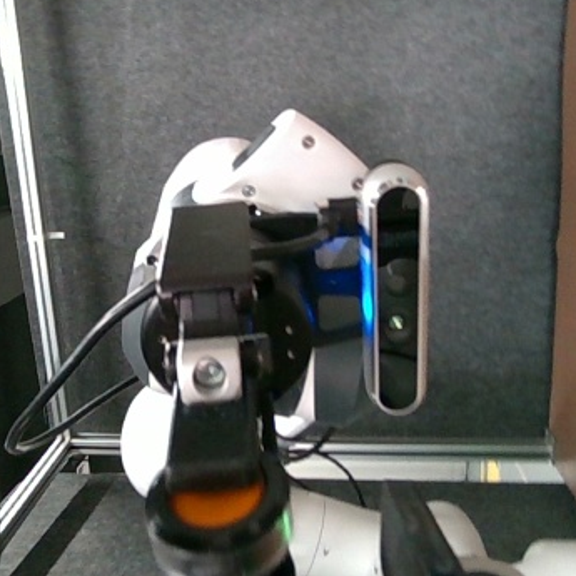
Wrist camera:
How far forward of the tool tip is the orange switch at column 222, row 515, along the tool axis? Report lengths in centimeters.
around 0.8 centimeters
